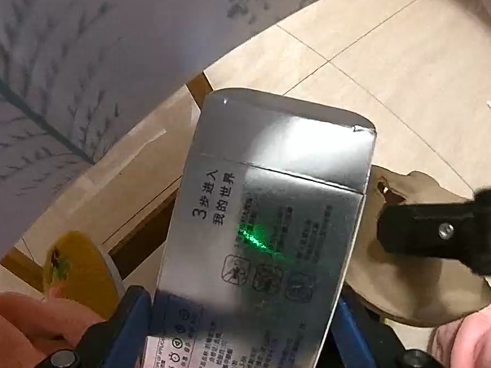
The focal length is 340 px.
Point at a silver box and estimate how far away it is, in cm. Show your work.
Pixel: (261, 262)
Endpoints: (168, 233), (343, 277)
Span in pixels = √((343 − 168)² + (277 − 233)²) = 180 px
Real span ≈ 5.3 cm
Depth = focal length × real span ÷ span in pixels = 340 × 5.3 ÷ 180 = 10.0 cm
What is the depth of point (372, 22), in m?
0.79
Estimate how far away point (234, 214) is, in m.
0.10
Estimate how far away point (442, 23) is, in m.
0.79
